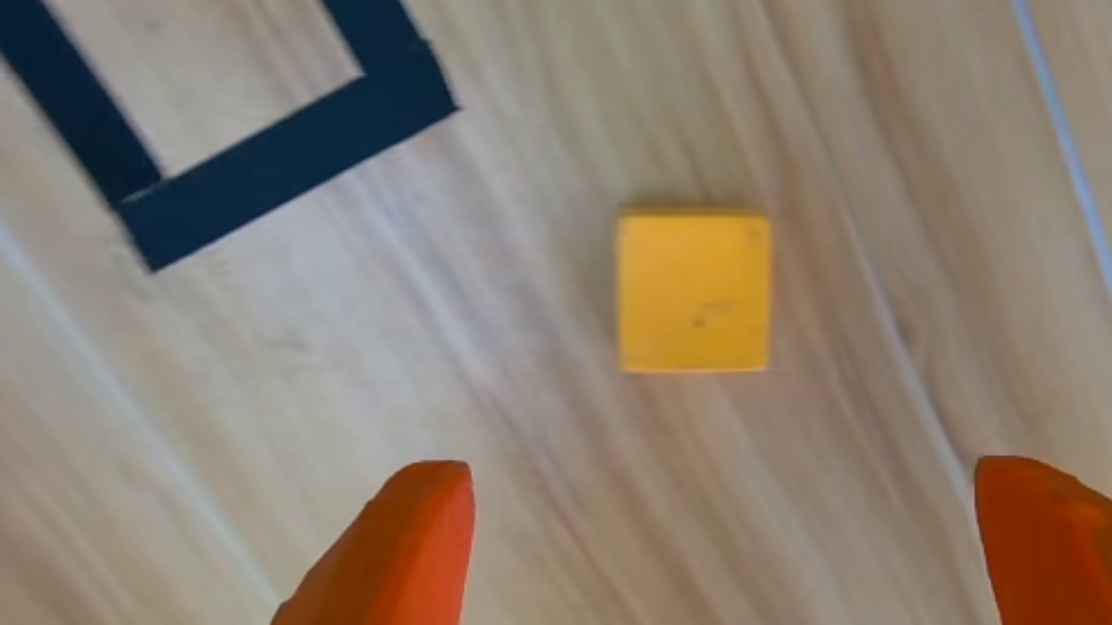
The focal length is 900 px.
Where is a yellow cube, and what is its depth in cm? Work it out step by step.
Location: (694, 266)
Edges: (694, 211), (694, 369)
Apparent size = 369 − 211 = 158 px
True size ≈ 4.0 cm
Depth = focal length × true size ÷ apparent size = 900 × 4.0 ÷ 158 = 22.8 cm
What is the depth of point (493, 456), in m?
0.28
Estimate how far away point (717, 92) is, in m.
0.25
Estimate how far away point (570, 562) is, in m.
0.29
